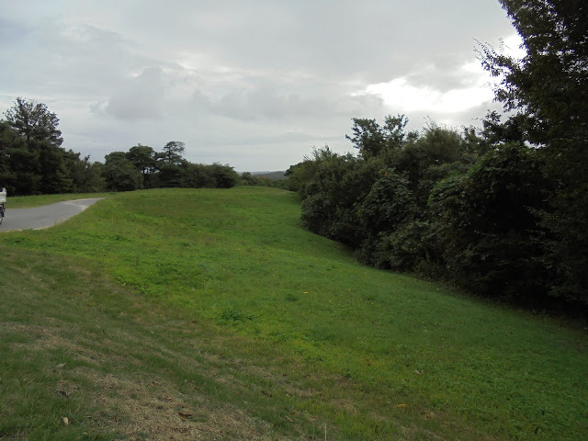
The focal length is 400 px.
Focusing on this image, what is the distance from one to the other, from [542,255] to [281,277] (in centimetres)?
798

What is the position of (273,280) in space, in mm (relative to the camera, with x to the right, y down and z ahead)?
(-573, 1667, 11109)

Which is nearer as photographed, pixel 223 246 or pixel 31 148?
pixel 223 246

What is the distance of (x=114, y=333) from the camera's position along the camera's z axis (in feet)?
19.7

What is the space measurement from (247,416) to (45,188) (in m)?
42.7

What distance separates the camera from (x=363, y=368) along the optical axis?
640cm

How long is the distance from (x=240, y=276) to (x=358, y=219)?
13.9 metres

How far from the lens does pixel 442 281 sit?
627 inches

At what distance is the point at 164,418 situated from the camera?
328 centimetres

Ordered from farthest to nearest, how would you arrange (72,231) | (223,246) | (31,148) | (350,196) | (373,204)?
1. (31,148)
2. (350,196)
3. (373,204)
4. (223,246)
5. (72,231)

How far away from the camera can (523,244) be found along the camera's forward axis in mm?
12906

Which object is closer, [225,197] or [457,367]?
[457,367]

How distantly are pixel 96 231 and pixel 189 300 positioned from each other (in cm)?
748

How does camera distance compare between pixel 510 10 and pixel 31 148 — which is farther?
pixel 31 148

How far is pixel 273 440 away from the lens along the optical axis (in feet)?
11.6

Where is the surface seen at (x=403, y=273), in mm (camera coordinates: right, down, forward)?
(5005, 2408, 18281)

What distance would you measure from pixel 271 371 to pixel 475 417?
2848 mm

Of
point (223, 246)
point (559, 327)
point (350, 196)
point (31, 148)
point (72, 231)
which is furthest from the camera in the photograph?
point (31, 148)

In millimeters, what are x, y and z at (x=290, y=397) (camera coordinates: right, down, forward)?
(-41, 2231, 5059)

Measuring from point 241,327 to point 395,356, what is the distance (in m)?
2.91

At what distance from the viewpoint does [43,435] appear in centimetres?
261

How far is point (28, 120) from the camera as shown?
139 ft

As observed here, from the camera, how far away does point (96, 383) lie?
366cm
